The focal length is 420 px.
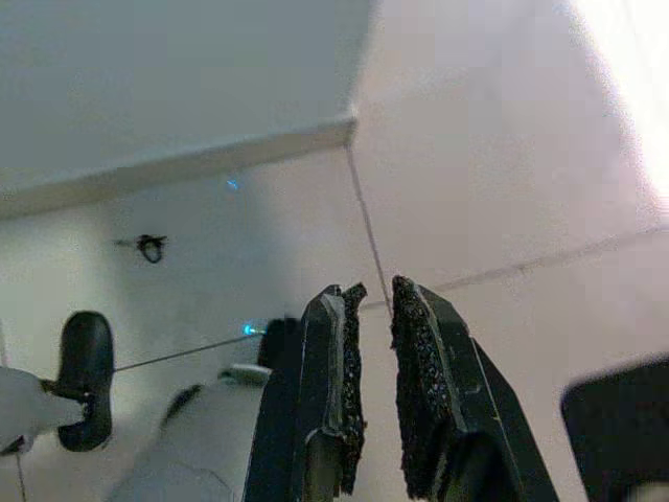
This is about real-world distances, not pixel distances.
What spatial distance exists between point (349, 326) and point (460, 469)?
0.03 m

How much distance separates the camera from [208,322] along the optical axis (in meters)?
0.63

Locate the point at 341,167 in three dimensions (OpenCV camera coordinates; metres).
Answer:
(0.010, -0.127, 0.701)

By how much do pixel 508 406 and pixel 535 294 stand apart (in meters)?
0.67

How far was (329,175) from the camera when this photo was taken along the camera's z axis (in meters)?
0.69

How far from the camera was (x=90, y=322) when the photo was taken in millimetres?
612

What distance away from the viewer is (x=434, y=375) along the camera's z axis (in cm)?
7.4

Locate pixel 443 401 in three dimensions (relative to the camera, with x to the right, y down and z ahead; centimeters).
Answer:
(1.8, 2.6, 7.0)

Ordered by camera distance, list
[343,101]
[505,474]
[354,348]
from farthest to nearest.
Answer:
[343,101], [354,348], [505,474]

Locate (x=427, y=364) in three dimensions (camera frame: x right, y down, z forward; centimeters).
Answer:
(1.7, 2.2, 7.7)

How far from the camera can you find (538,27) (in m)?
0.85

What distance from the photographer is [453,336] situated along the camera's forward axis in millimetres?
82

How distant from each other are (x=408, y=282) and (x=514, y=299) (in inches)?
24.86

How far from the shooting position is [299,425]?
0.223ft

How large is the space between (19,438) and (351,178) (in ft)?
1.81

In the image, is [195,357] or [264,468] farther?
[195,357]

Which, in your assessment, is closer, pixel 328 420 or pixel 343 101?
pixel 328 420

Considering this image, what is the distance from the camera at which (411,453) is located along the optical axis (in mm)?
77

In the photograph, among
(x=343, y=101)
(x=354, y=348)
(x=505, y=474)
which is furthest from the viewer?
(x=343, y=101)

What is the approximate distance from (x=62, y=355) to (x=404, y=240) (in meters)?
0.53

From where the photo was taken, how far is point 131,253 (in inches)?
25.53

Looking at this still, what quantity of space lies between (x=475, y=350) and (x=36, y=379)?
601 millimetres
